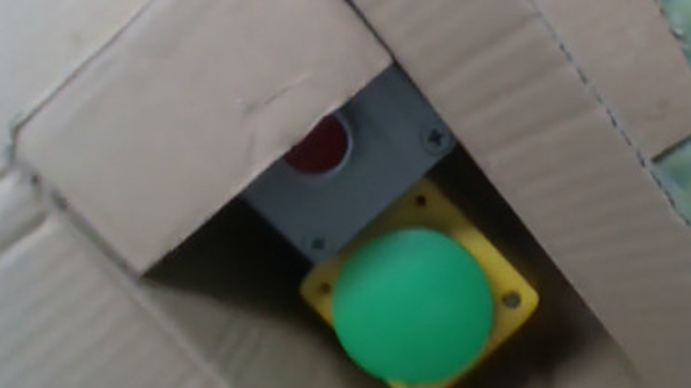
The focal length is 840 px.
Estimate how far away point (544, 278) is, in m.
0.385
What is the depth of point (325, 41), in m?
0.222
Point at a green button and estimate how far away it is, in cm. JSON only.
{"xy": [414, 306], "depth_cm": 29.6}
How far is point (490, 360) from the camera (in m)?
0.404
